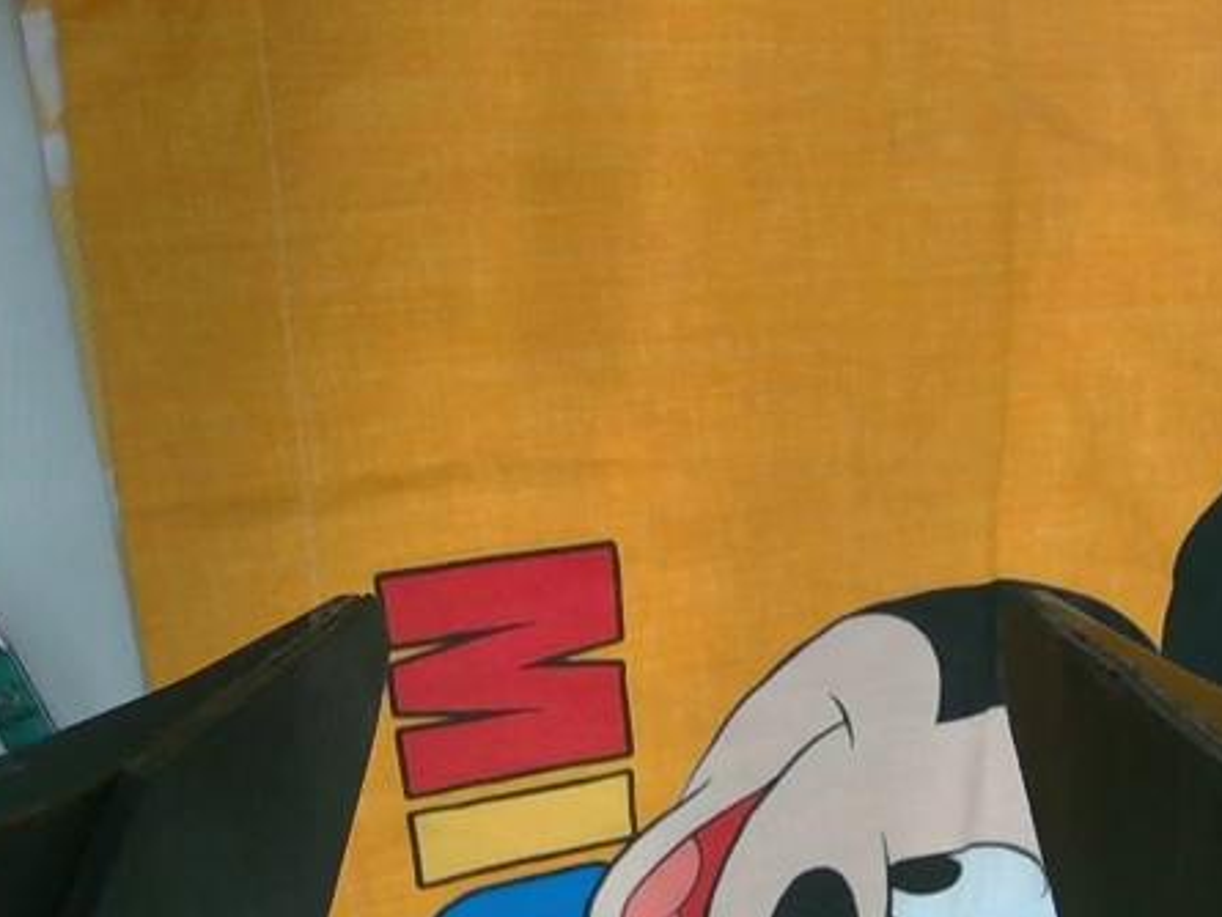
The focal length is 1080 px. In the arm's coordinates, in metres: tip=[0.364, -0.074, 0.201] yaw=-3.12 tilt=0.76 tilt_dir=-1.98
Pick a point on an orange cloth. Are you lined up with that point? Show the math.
Orange cloth: at (797, 221)
Spot straight below the gripper: (467, 441)
Error right in the image ≈ 0.104 m
Error up in the image ≈ 0.063 m
Image right, in the arm's axes = (cos(yaw), sin(yaw)) = (cos(-3.12), sin(-3.12)) = (-1.000, -0.022)
Image up, in the arm's axes = (-sin(yaw), cos(yaw)) = (0.022, -1.000)
Move = error right · image right + error up · image up = 0.104 · (-1.000, -0.022) + 0.063 · (0.022, -1.000) = (-0.103, -0.065) m
Target = tip + move = (0.364, -0.074) + (-0.103, -0.065) = (0.261, -0.139) m
Distance to move = √((-0.103)² + (-0.065)²) = 0.122 m
Lined up (within 0.02 m)? 0.122 ≥ 0.02, so no
